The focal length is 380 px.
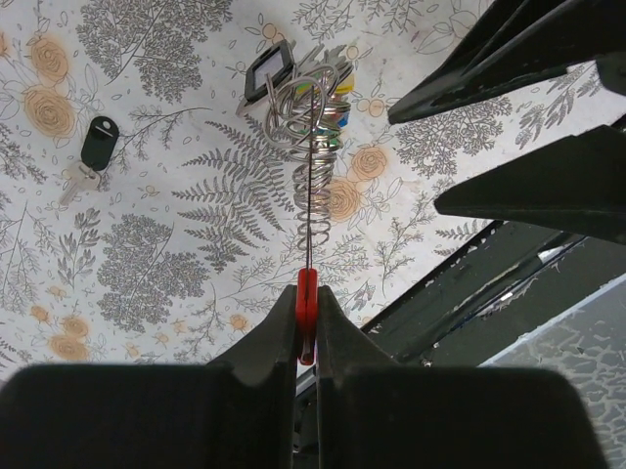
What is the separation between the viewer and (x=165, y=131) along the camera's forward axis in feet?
0.973

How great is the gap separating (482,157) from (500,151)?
0.013 m

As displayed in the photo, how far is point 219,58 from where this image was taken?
267mm

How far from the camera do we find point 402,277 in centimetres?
35.5

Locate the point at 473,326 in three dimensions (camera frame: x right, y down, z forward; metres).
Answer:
(0.156, 0.086, 0.375)

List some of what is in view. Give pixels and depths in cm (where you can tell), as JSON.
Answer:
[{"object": "black tag", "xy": [99, 142], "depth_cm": 30.2}, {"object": "metal rings", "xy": [310, 98]}]

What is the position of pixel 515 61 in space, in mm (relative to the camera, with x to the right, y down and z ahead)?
(59, -53, 111)

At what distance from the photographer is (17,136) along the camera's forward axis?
12.06 inches

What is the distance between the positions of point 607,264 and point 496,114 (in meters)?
0.176

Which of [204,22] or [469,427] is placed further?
[204,22]

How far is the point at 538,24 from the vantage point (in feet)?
0.335

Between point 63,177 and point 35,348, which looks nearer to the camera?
point 63,177

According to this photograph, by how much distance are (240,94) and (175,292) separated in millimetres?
209

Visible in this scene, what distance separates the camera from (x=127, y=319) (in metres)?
0.407

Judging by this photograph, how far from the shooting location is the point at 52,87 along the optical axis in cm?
28.4

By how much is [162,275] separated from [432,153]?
0.272m

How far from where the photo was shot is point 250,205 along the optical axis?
1.071ft
